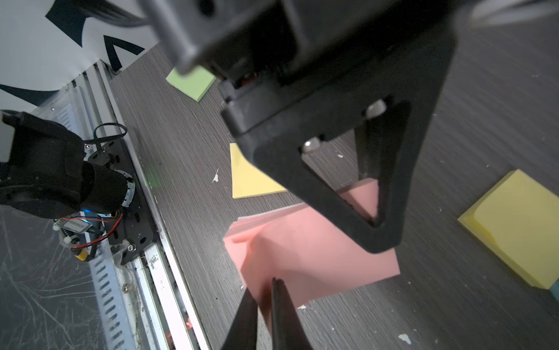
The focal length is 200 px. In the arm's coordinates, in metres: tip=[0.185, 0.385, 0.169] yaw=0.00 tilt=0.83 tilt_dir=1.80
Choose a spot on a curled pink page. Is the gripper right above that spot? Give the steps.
Curled pink page: at (286, 243)
Spot straight below the gripper: (270, 288)
Gap right in the picture ≈ 0.010 m
Gap up in the picture ≈ 0.019 m
Picture right, in the arm's axes = (cos(yaw), sin(yaw)) = (cos(0.00), sin(0.00)) = (1.000, 0.000)
Picture up, in the arm's axes = (-sin(yaw), cos(yaw)) = (0.000, 1.000)
Move = gap right · picture right + gap up · picture up = 0.010 · (1.000, 0.000) + 0.019 · (0.000, 1.000) = (0.010, 0.019) m
Target = tip + move = (0.185, 0.385) + (0.010, 0.019) = (0.195, 0.404) m
Length of the move = √(0.010² + 0.019²) = 0.021 m
Lined up (within 0.02 m)? 0.021 ≥ 0.02, so no
